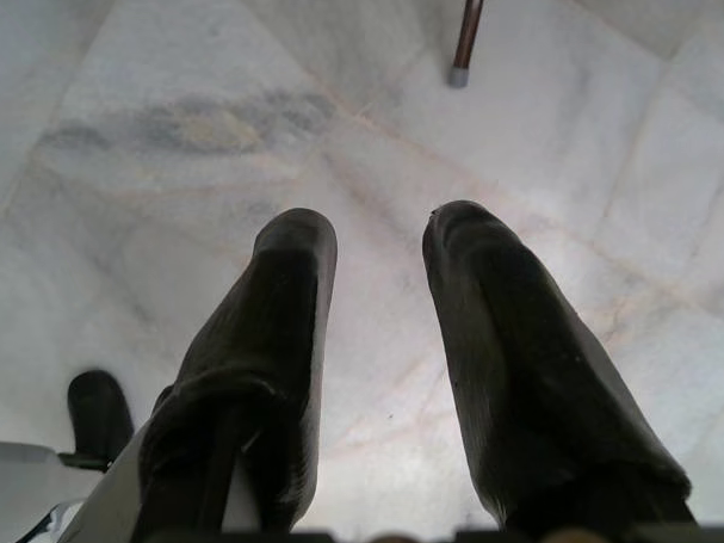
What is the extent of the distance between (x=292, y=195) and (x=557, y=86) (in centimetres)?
40.3

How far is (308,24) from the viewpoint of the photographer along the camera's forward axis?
0.648 metres

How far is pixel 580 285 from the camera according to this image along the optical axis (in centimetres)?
69.5

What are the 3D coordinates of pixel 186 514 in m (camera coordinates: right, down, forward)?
(-0.024, 0.033, 0.067)

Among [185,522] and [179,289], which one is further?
[179,289]

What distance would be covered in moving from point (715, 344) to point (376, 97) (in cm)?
61.5

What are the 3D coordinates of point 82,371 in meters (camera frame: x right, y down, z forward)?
(-0.368, 0.132, 0.641)

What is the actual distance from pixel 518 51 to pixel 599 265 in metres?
0.325

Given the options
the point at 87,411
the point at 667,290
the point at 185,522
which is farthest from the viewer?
the point at 667,290

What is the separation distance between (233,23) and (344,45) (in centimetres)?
15.1

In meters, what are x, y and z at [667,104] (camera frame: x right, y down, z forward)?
(0.444, -0.243, 0.693)

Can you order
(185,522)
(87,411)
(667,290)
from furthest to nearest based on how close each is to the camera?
1. (667,290)
2. (87,411)
3. (185,522)

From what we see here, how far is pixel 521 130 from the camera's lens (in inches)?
26.50

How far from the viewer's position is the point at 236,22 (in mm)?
643

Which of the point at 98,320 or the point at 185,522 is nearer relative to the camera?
the point at 185,522

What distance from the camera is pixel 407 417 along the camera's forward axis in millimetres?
670

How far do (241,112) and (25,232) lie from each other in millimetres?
322

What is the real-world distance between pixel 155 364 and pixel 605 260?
64.5cm

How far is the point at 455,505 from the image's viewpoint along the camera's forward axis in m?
0.681

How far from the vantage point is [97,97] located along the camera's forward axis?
0.635 metres

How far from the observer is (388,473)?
67.2cm

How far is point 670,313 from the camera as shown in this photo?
2.313 ft
